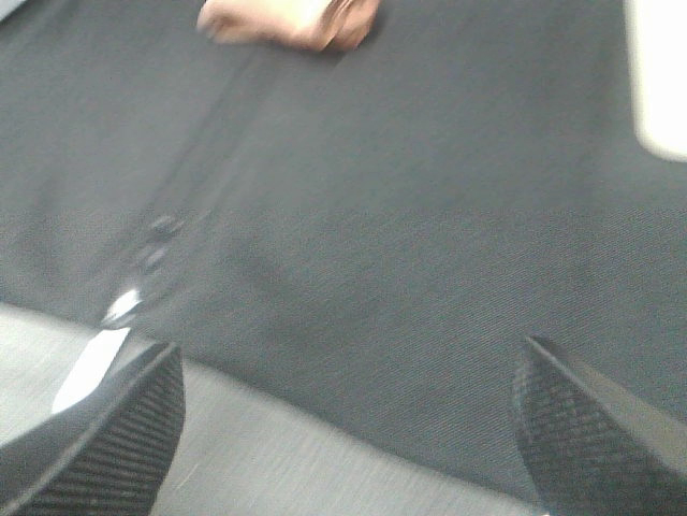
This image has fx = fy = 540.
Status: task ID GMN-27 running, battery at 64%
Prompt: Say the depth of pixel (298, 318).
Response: Approx. 40.4 centimeters.

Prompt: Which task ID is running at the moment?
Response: The running task ID is GMN-27.

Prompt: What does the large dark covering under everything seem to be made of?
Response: Woven fabric

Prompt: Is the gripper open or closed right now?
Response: It's open

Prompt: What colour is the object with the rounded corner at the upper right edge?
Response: White

